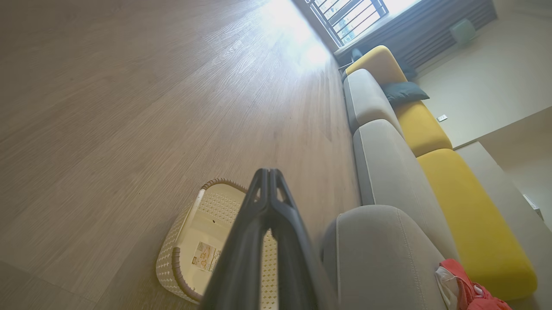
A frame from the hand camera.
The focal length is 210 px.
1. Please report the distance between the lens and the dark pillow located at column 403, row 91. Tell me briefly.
It's 253.0 cm away.
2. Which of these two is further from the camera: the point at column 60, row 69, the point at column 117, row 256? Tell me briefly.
The point at column 60, row 69 is farther.
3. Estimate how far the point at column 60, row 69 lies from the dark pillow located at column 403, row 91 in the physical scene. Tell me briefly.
Roughly 296.6 cm in a straight line.
